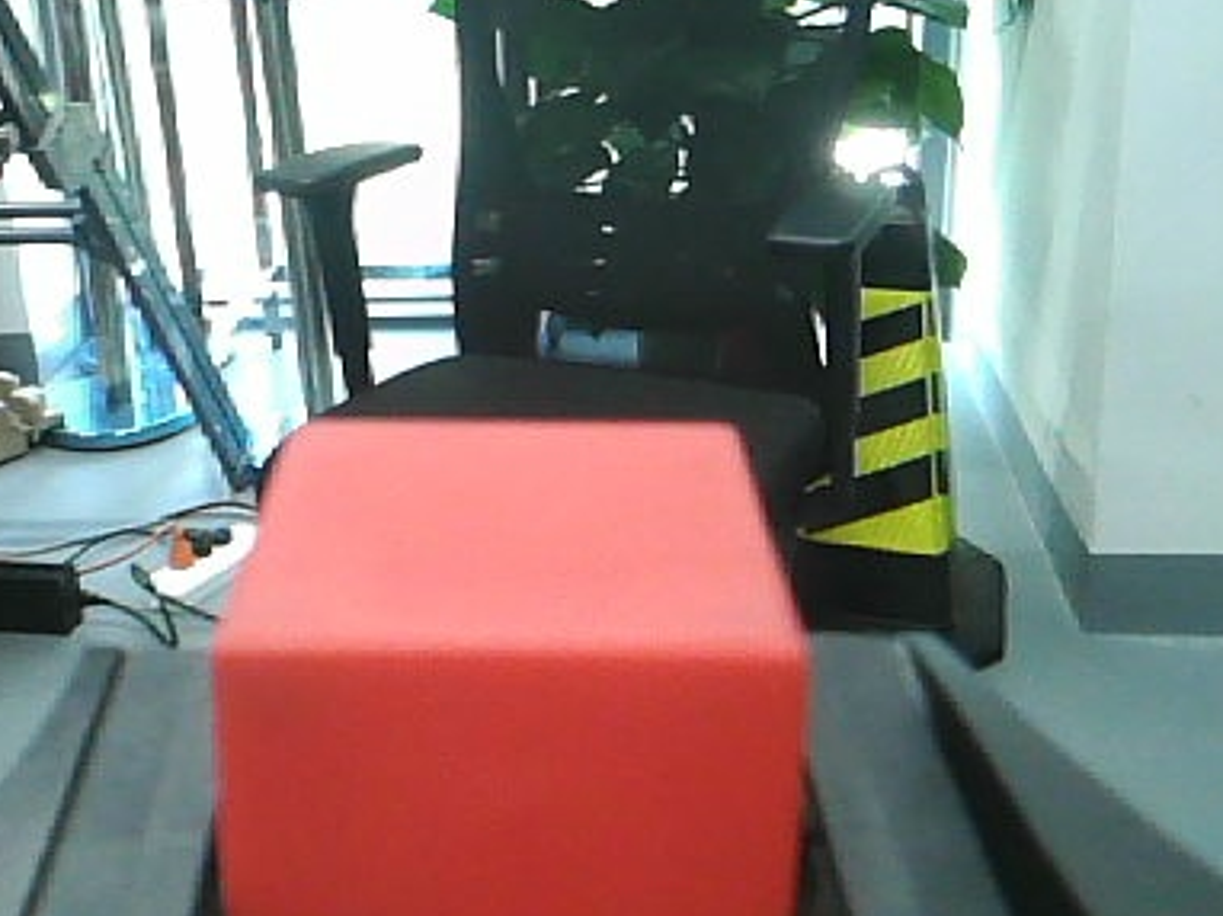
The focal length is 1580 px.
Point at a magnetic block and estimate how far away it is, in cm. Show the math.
Position in the image: (507, 767)
Opposite edges: (217, 770), (806, 776)
Size in the image = √((806 - 217)² + (776 - 770)²) = 589 px
Actual size ≈ 3.0 cm
Depth = focal length × actual size / size in the image = 1580 × 3.0 / 589 = 8.0 cm
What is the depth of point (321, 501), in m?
0.089
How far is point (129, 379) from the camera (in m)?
2.775
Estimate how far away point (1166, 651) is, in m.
1.909
